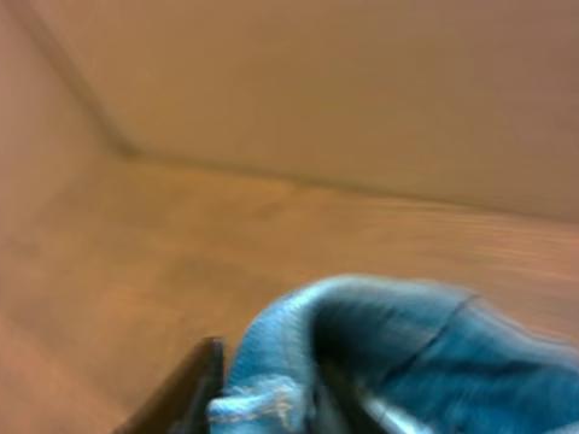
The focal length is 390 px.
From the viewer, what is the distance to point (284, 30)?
41.4cm

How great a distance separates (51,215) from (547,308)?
0.81 m

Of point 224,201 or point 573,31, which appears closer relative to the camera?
point 573,31

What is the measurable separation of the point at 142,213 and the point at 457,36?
0.53 meters

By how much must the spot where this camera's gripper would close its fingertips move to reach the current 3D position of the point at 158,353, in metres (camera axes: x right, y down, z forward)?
(-0.147, 0.128, 0.357)

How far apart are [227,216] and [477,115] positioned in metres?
0.35

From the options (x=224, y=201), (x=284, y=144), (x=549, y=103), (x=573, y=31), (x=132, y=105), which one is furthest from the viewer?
(x=132, y=105)

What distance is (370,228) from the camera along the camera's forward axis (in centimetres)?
49.7

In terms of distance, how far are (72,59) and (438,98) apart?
593 mm

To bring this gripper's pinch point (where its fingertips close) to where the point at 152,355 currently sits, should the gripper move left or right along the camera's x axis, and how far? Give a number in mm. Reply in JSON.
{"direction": "left", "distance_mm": 155}

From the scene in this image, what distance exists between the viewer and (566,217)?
17.08 inches

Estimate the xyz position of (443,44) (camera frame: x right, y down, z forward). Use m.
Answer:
(0.135, -0.153, 0.355)

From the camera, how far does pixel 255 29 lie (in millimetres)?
429

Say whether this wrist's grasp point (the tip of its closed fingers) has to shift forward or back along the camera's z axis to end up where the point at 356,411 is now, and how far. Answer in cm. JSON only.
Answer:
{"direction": "back", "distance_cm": 3.5}

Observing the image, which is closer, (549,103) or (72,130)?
(549,103)

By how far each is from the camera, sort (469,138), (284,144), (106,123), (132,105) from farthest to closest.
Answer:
(106,123) > (132,105) > (284,144) > (469,138)

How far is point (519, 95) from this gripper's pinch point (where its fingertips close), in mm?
368

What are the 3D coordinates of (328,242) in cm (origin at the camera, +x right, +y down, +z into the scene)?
(4.8, 3.3, 50.0)

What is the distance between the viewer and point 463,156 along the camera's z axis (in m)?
0.43

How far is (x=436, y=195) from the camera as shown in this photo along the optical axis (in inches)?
19.49

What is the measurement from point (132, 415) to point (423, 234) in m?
0.38

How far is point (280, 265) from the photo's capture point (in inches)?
19.54

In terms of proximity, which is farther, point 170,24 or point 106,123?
point 106,123

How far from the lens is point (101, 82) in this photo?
0.65 metres

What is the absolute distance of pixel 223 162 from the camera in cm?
65.7

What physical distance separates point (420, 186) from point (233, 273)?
0.849 ft

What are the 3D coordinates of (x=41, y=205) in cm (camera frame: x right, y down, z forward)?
(-50.9, -2.4, 76.1)
